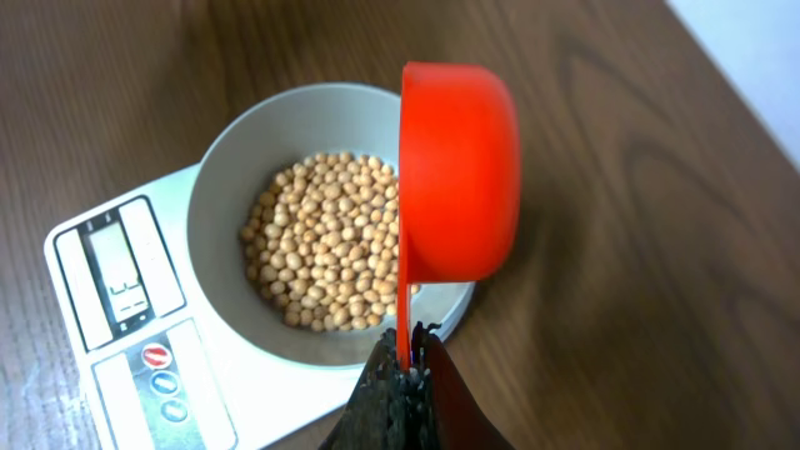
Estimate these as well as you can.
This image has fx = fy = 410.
> real length of the display at 126,294 (centimetres)? No need to be exact.
5 centimeters.
> need width of the display at 126,294
Give it in centimetres. No need to be exact.
2 centimeters.
> Which is farther out, the display at 126,294 or the scoop at 459,136?
The display.
> So how far is the scoop at 459,136 from the bowl at 323,118 (centimetres)? No need to be exact.
11 centimeters.
